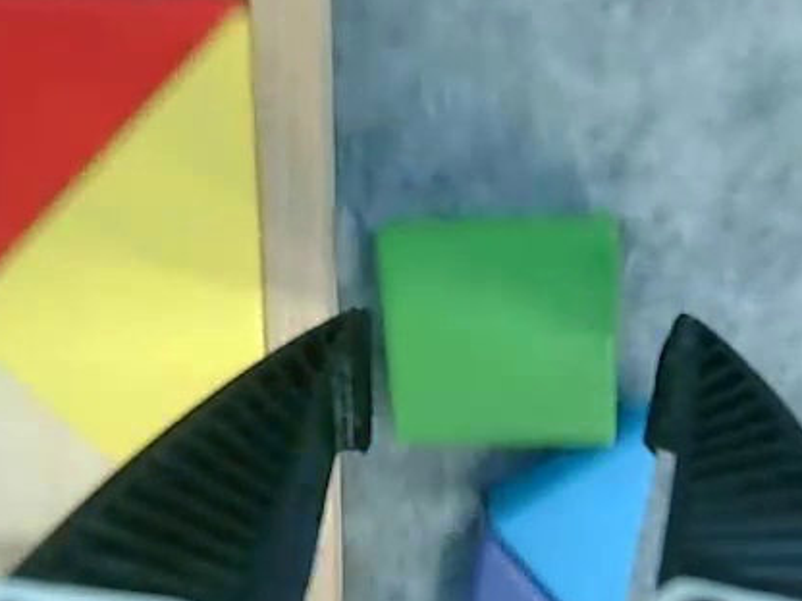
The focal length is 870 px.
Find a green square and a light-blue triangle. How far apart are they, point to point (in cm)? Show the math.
Green square: at (500, 309), depth ~ 13.1 cm
Light-blue triangle: at (569, 517), depth ~ 14.3 cm
Gap across the image ~ 3.8 cm
Depth gap = 14.3 - 13.1 = 1.2 cm
Distance = sqrt(gap across the image**2 + depth gap**2) = sqrt(3.8**2 + 1.2**2) = 4.0 cm
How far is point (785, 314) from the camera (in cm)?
14.0
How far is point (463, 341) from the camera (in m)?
0.133
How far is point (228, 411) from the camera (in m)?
0.098
